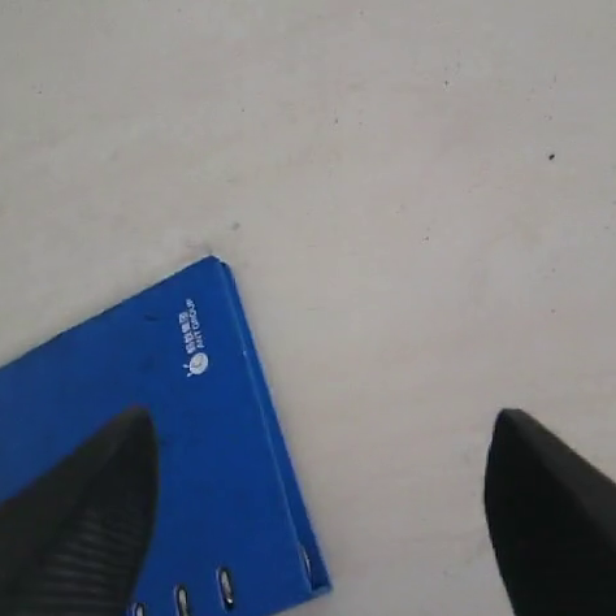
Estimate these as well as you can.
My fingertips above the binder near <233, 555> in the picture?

yes

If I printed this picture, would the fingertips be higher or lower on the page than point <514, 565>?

higher

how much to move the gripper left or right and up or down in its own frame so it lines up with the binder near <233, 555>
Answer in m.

0.033 m left, 0.107 m down

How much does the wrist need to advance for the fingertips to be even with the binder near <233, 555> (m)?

~0.088 m

